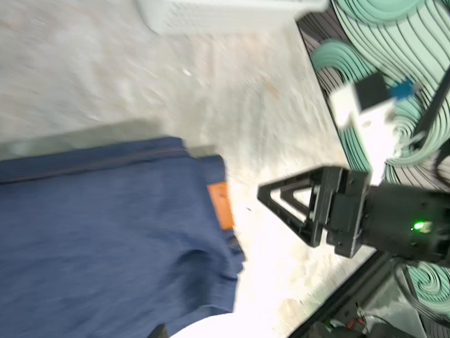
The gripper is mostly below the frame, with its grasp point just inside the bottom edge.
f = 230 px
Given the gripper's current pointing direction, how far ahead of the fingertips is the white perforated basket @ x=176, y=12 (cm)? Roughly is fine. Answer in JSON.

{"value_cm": 31}

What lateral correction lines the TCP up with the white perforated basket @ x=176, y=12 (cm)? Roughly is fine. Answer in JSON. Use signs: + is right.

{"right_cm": -8}

